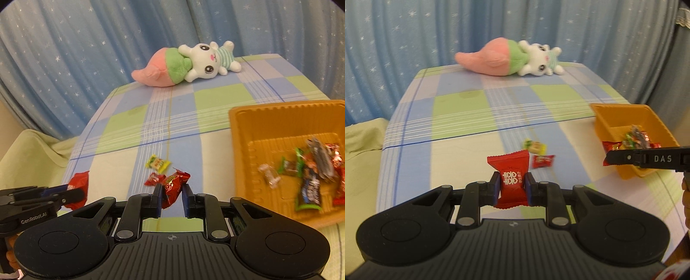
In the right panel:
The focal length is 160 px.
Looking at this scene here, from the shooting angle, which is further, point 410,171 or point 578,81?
point 578,81

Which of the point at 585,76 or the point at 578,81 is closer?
the point at 578,81

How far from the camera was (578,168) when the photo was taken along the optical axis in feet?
0.981

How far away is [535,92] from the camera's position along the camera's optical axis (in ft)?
1.563

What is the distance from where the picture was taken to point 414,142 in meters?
0.310

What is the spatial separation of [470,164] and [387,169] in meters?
0.187

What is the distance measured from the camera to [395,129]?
32.9cm

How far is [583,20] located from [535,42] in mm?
288

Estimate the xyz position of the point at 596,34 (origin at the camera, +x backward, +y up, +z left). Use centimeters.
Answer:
(-73.0, 61.0, -49.8)

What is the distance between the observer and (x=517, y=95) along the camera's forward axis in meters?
0.455

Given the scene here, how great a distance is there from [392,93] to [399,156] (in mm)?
597

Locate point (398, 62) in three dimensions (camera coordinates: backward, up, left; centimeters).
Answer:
(-56.0, 34.7, 54.1)

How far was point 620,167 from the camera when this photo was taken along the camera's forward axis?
0.923 feet

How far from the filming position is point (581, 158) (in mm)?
317

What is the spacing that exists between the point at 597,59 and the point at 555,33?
0.386 metres

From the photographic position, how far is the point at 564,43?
2.292 ft

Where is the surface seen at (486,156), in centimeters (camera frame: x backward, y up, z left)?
(-30.5, -3.8, 5.2)

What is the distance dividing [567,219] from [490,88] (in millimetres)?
457

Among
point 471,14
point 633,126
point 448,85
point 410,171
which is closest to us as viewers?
point 410,171

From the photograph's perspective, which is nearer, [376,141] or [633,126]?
[633,126]

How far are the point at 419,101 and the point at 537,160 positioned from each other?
37.4cm

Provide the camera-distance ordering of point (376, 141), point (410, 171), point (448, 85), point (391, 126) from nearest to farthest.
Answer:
point (410, 171)
point (391, 126)
point (448, 85)
point (376, 141)

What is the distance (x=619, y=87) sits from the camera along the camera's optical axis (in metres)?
1.136
